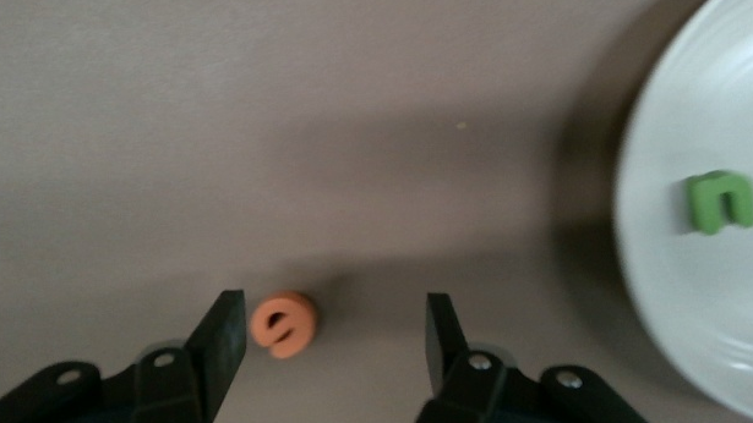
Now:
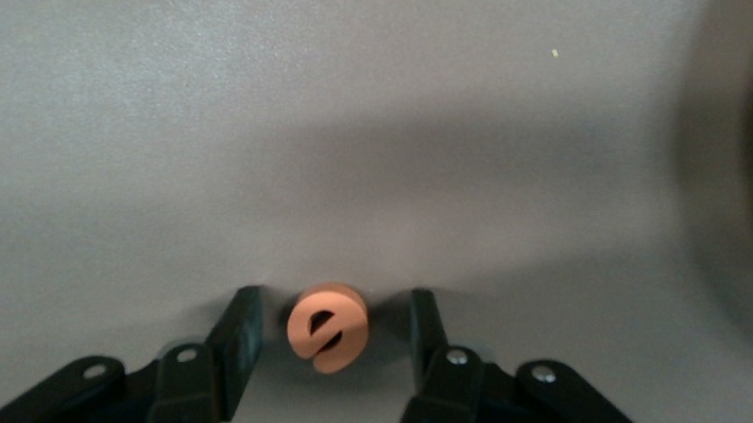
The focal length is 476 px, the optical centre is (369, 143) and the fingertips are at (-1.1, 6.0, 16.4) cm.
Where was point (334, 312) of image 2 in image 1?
[288, 313]
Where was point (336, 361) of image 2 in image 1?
[288, 348]
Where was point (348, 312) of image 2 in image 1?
[299, 314]
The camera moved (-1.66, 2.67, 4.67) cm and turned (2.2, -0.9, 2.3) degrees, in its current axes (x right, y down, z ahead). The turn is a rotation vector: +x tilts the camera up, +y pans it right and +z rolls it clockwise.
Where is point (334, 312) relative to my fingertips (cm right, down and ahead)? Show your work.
Same point in image 1: (288, 313)
Lens distortion: small
Corrected for the turn = (288, 313) rotated by (-2.2, 0.9, -2.3) degrees = (302, 336)
Parallax in x = 302 - 334 = -32 px
Pixels from centre = 302 - 369 = -67 px
Depth = (focal length · move right - pixels from centre · move ahead) / parallax = (476 · (-1.66) - (-67) · 4.67) / (-32) = (-790.16 - (-312.89)) / (-32) = -477.27 / (-32) = 14.9 cm
Right of the camera = (x - centre x) · depth / focal length = (334 - 369) · 14.9 / 476 = -1.1 cm
Down from the camera = (y - centre y) · depth / focal length = (312 - 143) · 14.9 / 476 = 5.3 cm
From the fingertips = (right, down, depth) - fingertips = (-1.1, 5.3, 14.9) - (-1.1, 6.0, 16.4) = (0.0, -0.7, -1.5) cm
Between the fingers? yes
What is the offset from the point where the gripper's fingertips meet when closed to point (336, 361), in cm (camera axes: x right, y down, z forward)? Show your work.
Same point in image 1: (288, 348)
Lens distortion: small
Corrected for the turn = (288, 348) rotated by (-2.2, 0.9, -2.3) degrees = (303, 373)
Parallax in x = 303 - 336 = -33 px
Pixels from centre = 303 - 369 = -66 px
Depth = (focal length · move right - pixels from centre · move ahead) / parallax = (476 · (-1.66) - (-66) · 4.67) / (-33) = (-790.16 - (-308.22)) / (-33) = -481.94 / (-33) = 14.6 cm
Right of the camera = (x - centre x) · depth / focal length = (336 - 369) · 14.6 / 476 = -1.0 cm
Down from the camera = (y - centre y) · depth / focal length = (361 - 143) · 14.6 / 476 = 6.7 cm
From the fingertips = (right, down, depth) - fingertips = (-1.0, 6.7, 14.6) - (-1.1, 6.0, 16.4) = (0.1, 0.7, -1.8) cm
Between the fingers? yes
